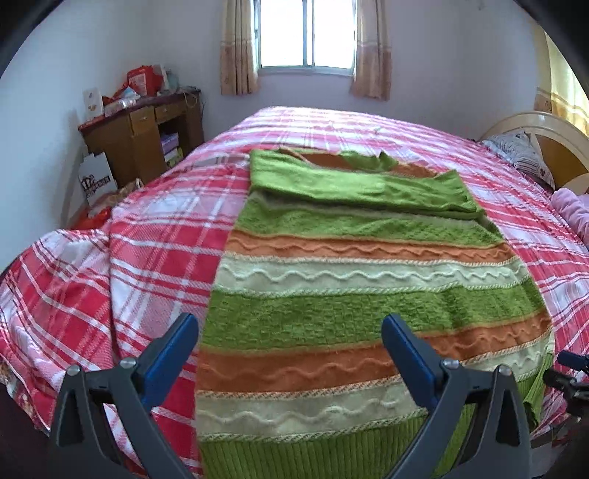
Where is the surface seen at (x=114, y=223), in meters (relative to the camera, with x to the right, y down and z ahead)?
(-0.253, -0.041, 0.257)

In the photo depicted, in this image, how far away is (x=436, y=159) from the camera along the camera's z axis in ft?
1.75

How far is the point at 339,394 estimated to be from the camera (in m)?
0.13

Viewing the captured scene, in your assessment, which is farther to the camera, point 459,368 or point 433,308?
point 433,308

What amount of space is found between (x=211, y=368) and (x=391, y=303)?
0.513ft

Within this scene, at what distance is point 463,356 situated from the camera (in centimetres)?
13.3

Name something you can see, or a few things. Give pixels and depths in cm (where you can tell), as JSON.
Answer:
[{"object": "wooden desk", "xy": [147, 136], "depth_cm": 122.1}, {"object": "curtained window", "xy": [305, 37]}, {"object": "bed", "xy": [147, 258], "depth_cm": 21.6}]

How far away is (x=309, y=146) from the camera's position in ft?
1.64

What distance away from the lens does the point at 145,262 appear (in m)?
0.21

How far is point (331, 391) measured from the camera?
13.5 centimetres

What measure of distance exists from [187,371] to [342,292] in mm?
147

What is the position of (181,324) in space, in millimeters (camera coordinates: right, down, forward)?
(-50, 34, 94)

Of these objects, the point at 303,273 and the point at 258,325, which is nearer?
the point at 258,325

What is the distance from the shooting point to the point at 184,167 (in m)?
0.40

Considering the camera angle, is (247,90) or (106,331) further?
(247,90)

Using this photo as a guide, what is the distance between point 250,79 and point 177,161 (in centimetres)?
103.8

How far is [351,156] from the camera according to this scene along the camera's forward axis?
15.97 inches

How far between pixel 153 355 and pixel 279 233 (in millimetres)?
186
